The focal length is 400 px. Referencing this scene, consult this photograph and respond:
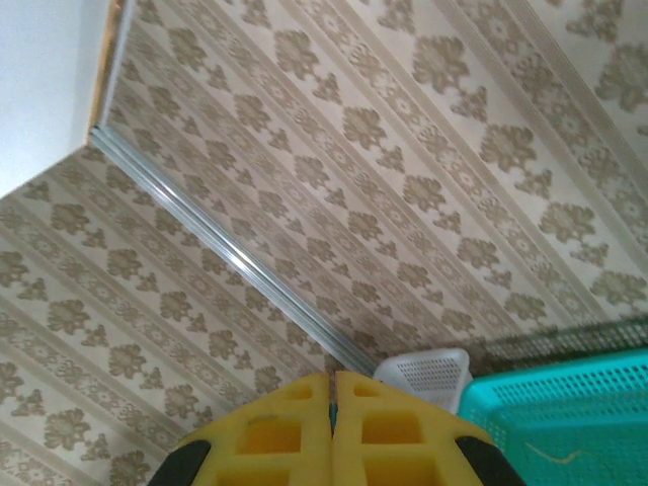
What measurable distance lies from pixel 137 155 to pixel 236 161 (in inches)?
10.87

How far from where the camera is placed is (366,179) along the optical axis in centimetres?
63.2

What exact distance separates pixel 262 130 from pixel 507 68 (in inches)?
15.09

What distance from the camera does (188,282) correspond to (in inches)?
34.53

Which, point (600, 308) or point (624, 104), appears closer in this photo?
point (624, 104)

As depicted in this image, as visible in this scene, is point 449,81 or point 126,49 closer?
point 449,81

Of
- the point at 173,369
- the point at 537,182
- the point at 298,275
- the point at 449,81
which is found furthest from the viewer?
the point at 298,275

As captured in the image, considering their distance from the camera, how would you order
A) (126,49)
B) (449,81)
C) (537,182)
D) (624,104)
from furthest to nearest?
(126,49) → (537,182) → (449,81) → (624,104)

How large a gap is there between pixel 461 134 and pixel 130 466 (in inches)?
31.15

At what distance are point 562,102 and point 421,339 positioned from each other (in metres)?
0.580

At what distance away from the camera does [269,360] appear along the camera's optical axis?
0.927 m

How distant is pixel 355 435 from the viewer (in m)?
0.066

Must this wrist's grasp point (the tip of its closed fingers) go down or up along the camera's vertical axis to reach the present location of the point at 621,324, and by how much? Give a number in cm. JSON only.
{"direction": "down", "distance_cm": 8.9}

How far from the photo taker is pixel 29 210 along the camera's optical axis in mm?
743

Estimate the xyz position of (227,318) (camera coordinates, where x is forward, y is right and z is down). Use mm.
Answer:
(902, -227, 173)

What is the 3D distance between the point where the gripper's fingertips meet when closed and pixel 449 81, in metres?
0.462

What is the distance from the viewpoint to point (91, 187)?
2.688 feet

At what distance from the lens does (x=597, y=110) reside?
418 mm

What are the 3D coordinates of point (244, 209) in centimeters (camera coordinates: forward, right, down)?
(83.8, -17.4, -7.1)

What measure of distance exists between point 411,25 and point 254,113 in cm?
29.5

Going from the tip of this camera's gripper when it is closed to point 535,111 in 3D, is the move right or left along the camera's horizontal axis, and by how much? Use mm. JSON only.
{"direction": "right", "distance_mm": 237}

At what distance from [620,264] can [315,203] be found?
0.473 m

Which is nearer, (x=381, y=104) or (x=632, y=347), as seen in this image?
(x=381, y=104)

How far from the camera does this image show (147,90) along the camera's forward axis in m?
0.722

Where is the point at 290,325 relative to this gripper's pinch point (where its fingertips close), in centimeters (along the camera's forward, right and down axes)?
(89.2, -9.3, 17.0)

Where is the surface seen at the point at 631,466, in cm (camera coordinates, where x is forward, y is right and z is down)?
(53.0, 41.2, 30.2)

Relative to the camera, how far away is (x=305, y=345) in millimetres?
992
